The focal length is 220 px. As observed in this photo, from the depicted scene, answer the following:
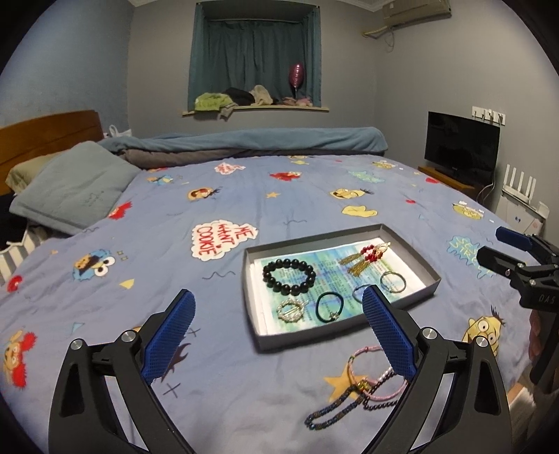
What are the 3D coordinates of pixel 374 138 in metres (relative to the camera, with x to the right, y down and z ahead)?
(0.624, -0.600, 1.218)

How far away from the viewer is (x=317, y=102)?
2116 millimetres

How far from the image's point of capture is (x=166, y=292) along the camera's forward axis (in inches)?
12.43

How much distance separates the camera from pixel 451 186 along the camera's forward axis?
113.9 cm

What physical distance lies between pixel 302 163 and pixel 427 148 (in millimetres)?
1295

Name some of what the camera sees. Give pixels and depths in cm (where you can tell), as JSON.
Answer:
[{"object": "black round-bead bracelet", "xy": [289, 275]}, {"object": "small charm", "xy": [329, 306], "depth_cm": 29.6}, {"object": "rolled blue blanket", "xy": [262, 138], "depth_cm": 116.2}, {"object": "black television", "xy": [461, 147]}, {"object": "shallow grey cardboard box tray", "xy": [401, 254], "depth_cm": 36.6}, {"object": "blue cartoon-print bedsheet", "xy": [139, 244], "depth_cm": 42.2}]

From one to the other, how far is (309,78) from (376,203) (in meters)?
2.287

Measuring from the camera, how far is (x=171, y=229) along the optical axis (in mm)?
491

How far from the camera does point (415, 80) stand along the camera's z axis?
138.8 centimetres

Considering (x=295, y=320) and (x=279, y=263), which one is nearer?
(x=295, y=320)

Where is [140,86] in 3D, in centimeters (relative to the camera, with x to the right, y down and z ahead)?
(-148.3, -154.3, 155.9)

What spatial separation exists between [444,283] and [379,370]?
218 millimetres

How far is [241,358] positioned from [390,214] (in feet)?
1.667

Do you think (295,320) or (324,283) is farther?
(324,283)

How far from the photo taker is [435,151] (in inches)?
53.30

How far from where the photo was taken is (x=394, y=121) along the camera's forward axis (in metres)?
1.907

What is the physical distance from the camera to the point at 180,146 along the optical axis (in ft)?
3.453

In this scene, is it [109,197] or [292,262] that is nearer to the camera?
[292,262]
